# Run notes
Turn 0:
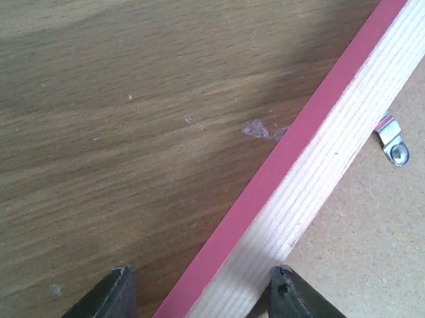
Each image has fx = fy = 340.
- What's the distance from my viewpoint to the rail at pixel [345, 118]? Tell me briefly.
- Looks like 3.8 inches.
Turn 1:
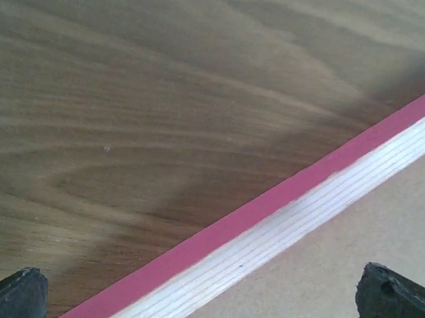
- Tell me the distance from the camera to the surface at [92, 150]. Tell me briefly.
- 4.3 inches.
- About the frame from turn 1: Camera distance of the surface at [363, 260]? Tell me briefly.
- 6.1 inches, roughly.
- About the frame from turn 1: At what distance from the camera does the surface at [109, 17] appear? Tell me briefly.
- About 4.3 inches from the camera.
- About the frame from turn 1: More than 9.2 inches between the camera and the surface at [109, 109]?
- no
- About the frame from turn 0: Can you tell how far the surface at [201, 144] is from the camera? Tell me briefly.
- Roughly 4.0 inches from the viewpoint.
